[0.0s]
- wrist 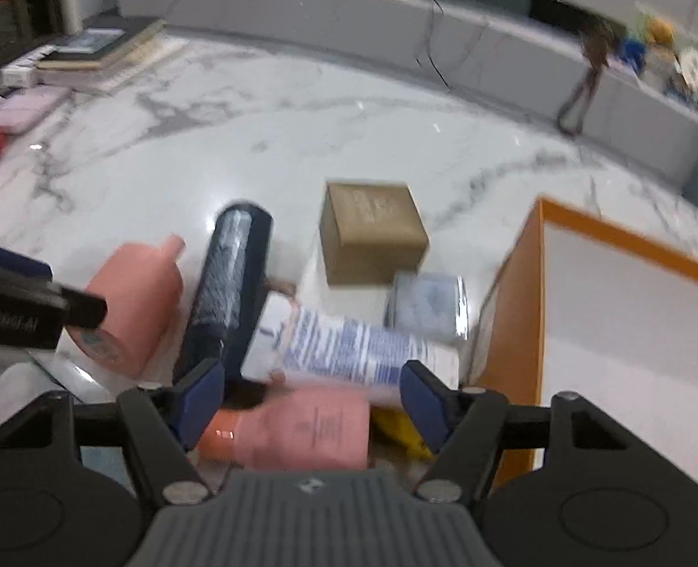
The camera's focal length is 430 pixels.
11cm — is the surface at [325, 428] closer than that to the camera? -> no
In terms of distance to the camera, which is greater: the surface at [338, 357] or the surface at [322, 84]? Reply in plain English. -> In this photo, of the surface at [338, 357] and the surface at [322, 84], the more distant one is the surface at [322, 84].
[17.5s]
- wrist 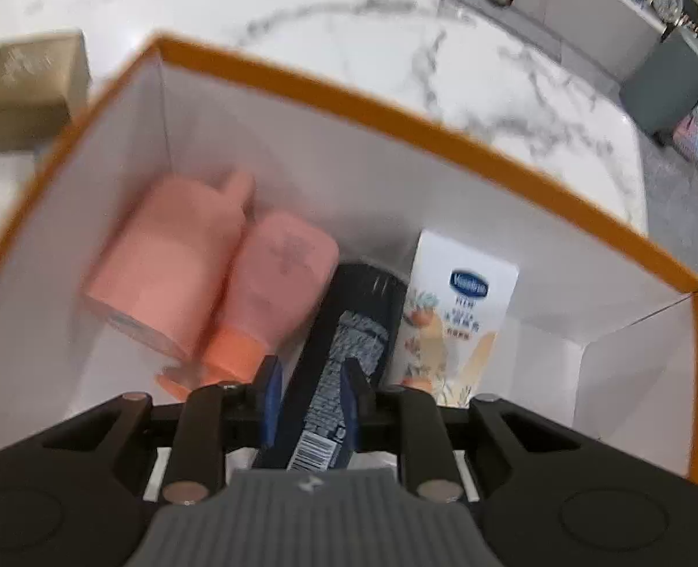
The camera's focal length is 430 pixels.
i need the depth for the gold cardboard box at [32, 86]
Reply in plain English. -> The distance between the lens and the gold cardboard box at [32, 86] is 16cm.
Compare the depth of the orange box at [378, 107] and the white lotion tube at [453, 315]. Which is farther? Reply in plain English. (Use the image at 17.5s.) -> Out of the orange box at [378, 107] and the white lotion tube at [453, 315], the one further from the camera is the white lotion tube.
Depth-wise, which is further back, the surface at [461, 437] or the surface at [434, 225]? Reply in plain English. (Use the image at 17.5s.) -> Of the pair the surface at [461, 437] and the surface at [434, 225], the one farther out is the surface at [434, 225].
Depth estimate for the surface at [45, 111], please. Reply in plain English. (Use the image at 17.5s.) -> The depth of the surface at [45, 111] is 17cm.
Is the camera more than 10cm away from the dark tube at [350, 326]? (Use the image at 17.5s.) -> yes
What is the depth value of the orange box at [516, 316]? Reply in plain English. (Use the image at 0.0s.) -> From the lens, the orange box at [516, 316] is about 21cm away.
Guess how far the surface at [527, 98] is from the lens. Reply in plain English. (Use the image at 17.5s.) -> The surface at [527, 98] sits 38cm from the camera.
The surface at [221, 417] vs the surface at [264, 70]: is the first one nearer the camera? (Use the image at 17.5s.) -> yes
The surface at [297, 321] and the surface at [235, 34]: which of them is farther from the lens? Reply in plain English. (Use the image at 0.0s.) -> Comparing the surface at [235, 34] and the surface at [297, 321], the more distant object is the surface at [235, 34].
